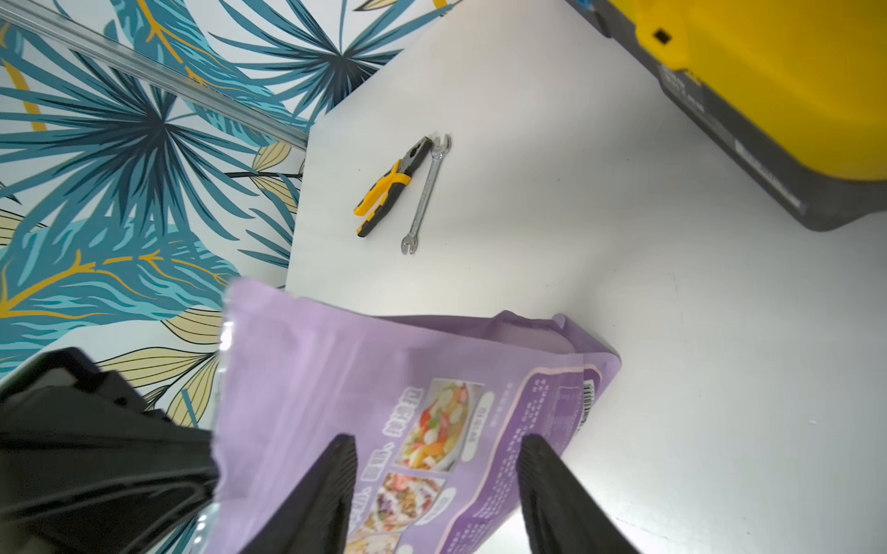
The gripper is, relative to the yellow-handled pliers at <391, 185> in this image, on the right.
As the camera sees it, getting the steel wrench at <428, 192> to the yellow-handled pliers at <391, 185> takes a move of 2.1 in to the left, 0.7 in up and 1.4 in forward.
